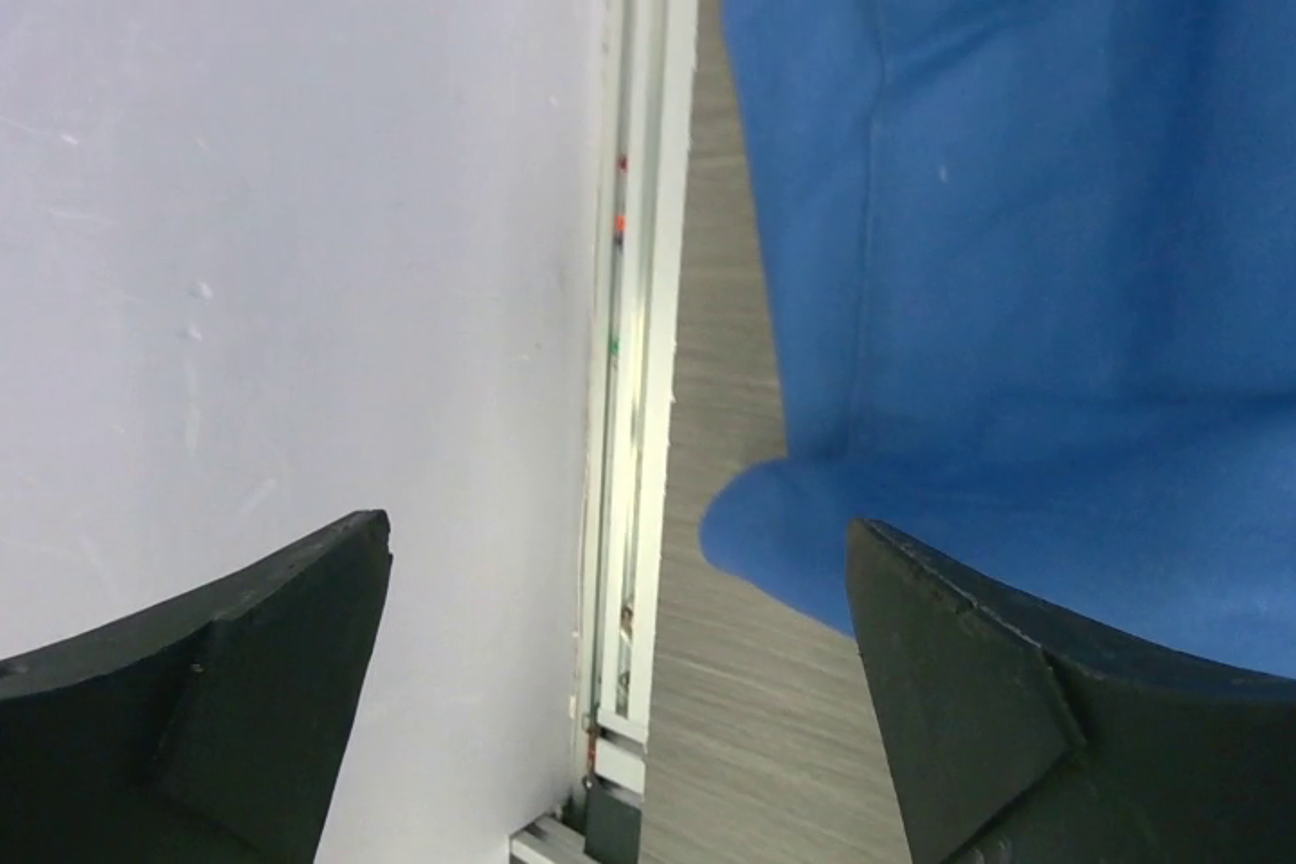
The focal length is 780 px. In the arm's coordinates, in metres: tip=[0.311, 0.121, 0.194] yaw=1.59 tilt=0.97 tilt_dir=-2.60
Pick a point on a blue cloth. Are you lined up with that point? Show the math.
Blue cloth: at (1070, 180)
Spot straight below the gripper: (870, 464)
Offset right in the picture: about 0.055 m
Offset up in the picture: about 0.093 m
Picture right, in the arm's axes = (cos(yaw), sin(yaw)) = (cos(1.59), sin(1.59)) = (-0.019, 1.000)
Picture up, in the arm's axes = (-sin(yaw), cos(yaw)) = (-1.000, -0.019)
Move = offset right * picture right + offset up * picture up = 0.055 * (-0.019, 1.000) + 0.093 * (-1.000, -0.019) = (-0.094, 0.053) m
Goal = tip + move = (0.311, 0.121) + (-0.094, 0.053) = (0.217, 0.174) m
Length of the move = sqrt((-0.094)^2 + 0.053^2) = 0.108 m
Lined up (within 0.02 m)? 0.108 >= 0.02, so no
